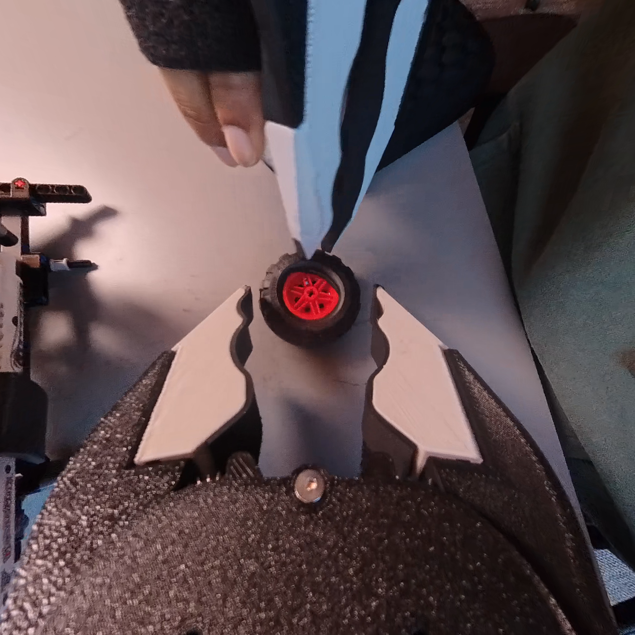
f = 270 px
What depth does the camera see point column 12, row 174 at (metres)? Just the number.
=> 0.174
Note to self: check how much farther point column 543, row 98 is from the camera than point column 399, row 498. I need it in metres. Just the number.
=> 0.117
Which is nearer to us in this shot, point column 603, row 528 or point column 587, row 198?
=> point column 587, row 198
